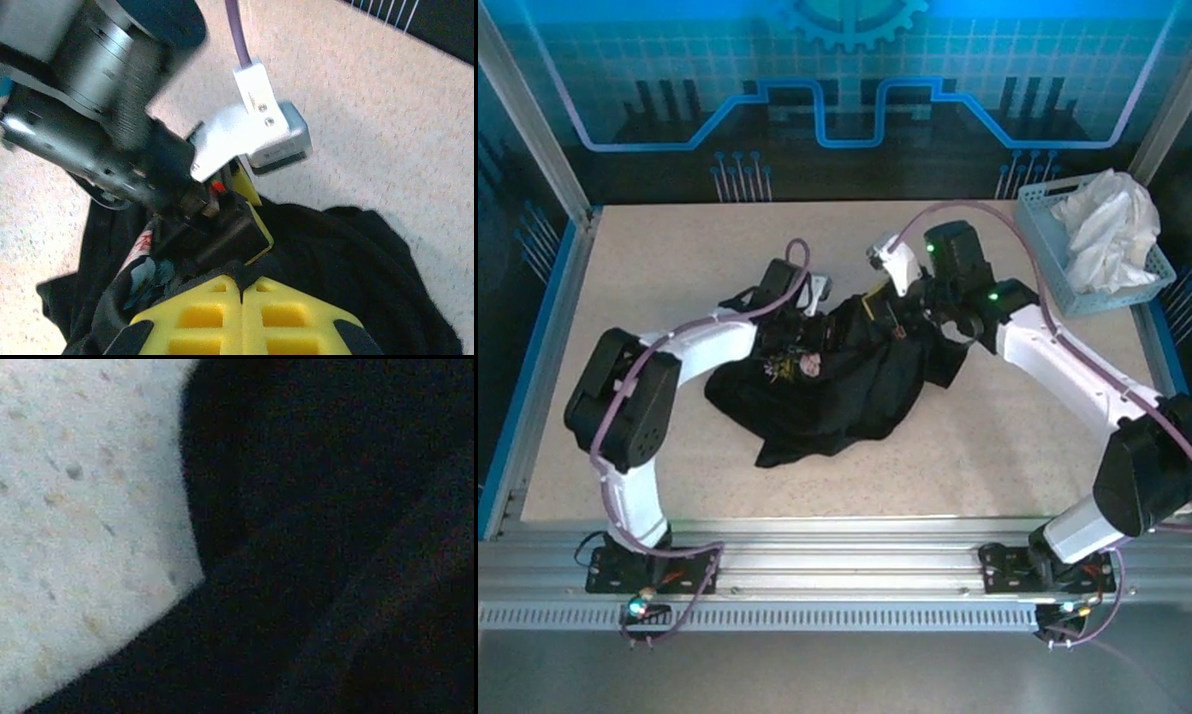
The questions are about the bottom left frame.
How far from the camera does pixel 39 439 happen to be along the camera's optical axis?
0.152 m

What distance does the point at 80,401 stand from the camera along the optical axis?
6.17 inches

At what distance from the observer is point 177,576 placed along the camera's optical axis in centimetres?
15.1

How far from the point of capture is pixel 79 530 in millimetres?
149

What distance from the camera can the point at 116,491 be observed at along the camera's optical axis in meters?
0.153

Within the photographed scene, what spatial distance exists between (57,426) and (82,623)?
0.146 feet

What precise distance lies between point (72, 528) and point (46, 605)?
18 millimetres

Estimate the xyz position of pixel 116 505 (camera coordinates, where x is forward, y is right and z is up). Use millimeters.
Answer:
(152, -27, 7)

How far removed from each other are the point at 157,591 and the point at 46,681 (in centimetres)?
3.0

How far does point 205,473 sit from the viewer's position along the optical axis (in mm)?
140

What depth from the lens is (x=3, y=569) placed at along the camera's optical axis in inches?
5.66

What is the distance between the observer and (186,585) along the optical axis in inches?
5.95

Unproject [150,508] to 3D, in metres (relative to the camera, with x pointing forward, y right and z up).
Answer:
(0.154, -0.019, 0.006)

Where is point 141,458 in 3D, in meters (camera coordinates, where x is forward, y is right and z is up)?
(0.156, -0.022, 0.018)

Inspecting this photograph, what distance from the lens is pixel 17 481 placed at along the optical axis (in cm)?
14.9
